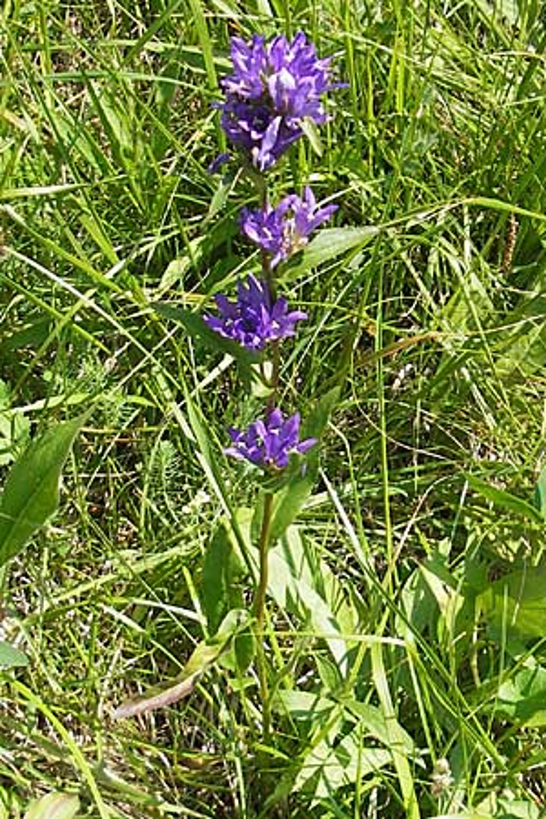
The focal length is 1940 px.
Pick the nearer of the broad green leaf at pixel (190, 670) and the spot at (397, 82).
The broad green leaf at pixel (190, 670).
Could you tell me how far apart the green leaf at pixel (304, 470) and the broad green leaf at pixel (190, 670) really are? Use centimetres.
About 10.6 cm.
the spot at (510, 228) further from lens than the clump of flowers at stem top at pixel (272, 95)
Yes.
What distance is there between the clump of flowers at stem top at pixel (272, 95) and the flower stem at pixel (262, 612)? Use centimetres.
About 24.3 cm.
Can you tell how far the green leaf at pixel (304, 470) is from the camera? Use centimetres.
About 87.8 cm.
